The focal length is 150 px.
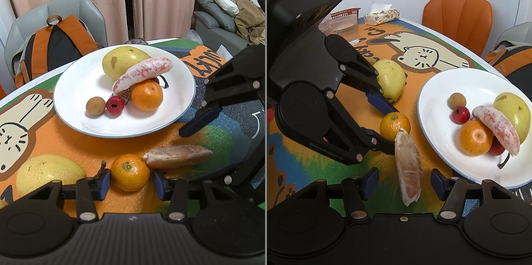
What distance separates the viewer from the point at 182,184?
0.101 meters

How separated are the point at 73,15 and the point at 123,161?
24.23 inches

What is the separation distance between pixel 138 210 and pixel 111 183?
4.4 cm

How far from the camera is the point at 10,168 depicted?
0.180m

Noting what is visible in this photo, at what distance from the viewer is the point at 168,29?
1.434m

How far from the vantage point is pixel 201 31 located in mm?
1395

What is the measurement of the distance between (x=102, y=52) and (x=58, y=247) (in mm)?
293

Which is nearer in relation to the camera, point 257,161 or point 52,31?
point 257,161

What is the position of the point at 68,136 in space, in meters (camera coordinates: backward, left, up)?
(-0.205, 0.091, -0.005)

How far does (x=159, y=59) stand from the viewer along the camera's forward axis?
17.3 cm

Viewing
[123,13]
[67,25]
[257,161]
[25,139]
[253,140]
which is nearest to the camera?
[257,161]

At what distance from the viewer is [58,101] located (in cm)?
19.1

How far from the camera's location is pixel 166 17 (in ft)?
4.192

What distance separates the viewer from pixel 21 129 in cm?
21.8

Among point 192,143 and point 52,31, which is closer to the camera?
point 192,143

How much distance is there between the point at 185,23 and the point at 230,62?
1909mm

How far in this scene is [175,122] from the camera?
0.684 feet

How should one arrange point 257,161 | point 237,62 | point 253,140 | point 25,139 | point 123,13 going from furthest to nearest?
1. point 123,13
2. point 25,139
3. point 253,140
4. point 237,62
5. point 257,161

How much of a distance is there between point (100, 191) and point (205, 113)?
4.98 inches

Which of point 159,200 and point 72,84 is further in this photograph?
point 72,84

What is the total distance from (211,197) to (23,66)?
0.639m

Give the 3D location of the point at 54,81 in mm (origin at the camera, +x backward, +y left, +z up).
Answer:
(-280, 165, 110)

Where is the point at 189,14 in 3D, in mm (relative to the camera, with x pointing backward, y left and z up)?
(-1346, -696, 1451)
